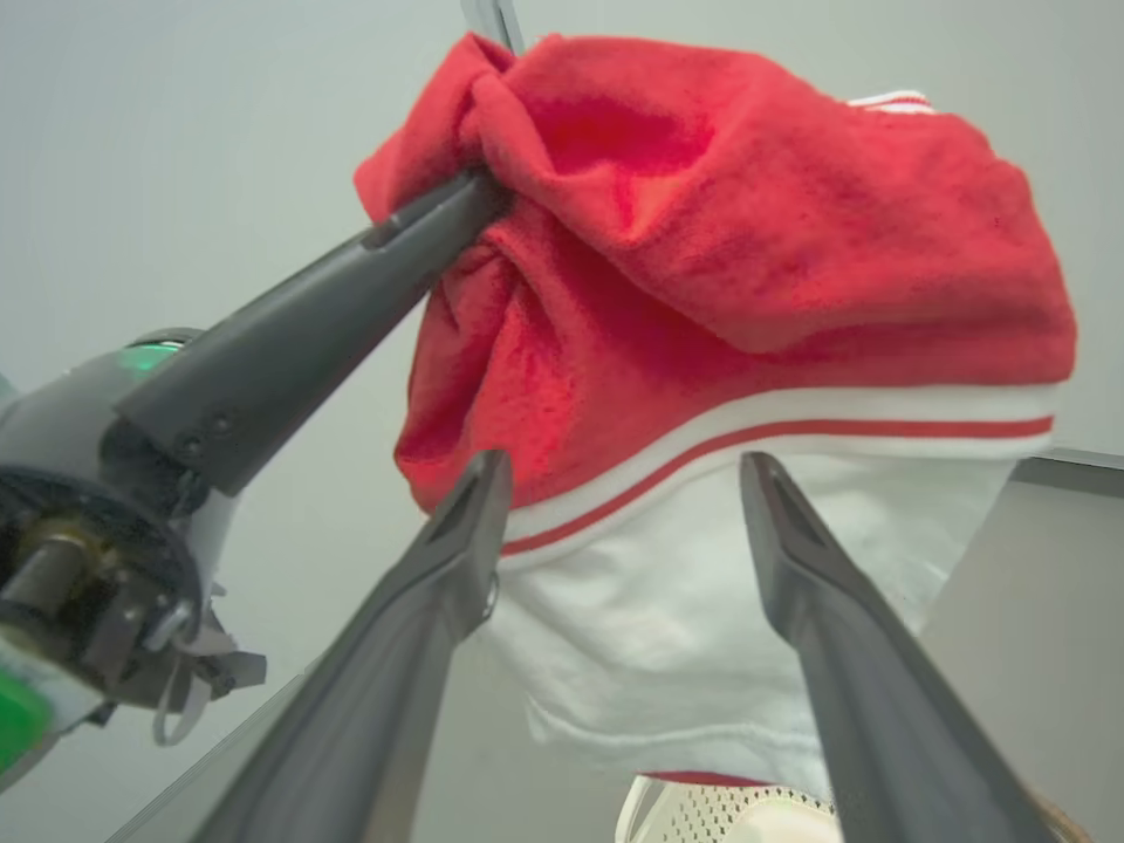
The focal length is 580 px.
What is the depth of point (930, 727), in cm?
5.7
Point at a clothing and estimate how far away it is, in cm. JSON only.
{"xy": [762, 276], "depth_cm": 10.9}
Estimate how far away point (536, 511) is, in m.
0.128
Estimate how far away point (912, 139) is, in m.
0.106
